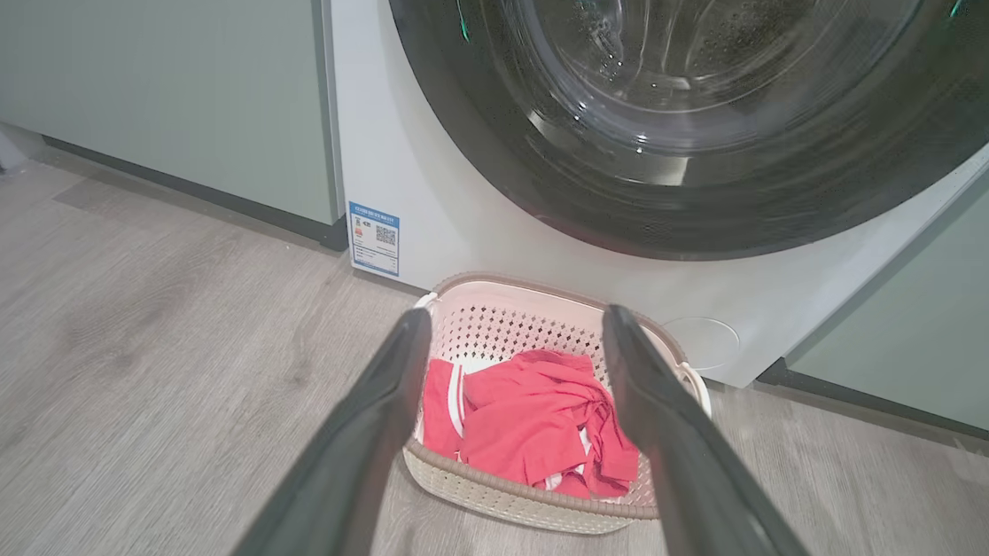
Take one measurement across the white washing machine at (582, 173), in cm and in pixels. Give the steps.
True span ≈ 66.3 cm
Endpoints: (342, 173), (980, 173)
Span in the image = 980 - 342 = 638 px
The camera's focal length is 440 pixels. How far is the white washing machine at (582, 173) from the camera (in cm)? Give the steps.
Depth = focal length * true span / span in the image = 440 * 66.3 / 638 = 45.7 cm
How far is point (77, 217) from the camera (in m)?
0.65
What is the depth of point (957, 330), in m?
0.52
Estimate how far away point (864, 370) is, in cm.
60.0
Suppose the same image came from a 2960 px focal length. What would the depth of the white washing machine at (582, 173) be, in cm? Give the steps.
Depth = focal length * true span / span in the image = 2960 * 66.3 / 638 = 307.6 cm
